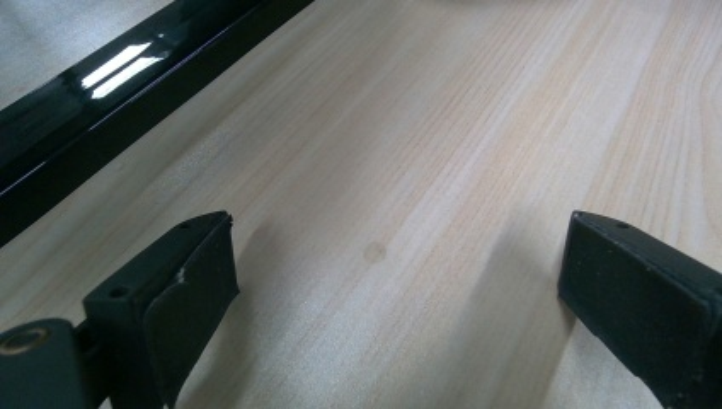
- the rack @ (128, 94) / the point at (571, 169) distance: 14.2 cm
- spatial distance the point at (690, 94) to the point at (121, 38): 20.1 cm
- lens-to-rack @ (128, 94) distance: 11.5 cm
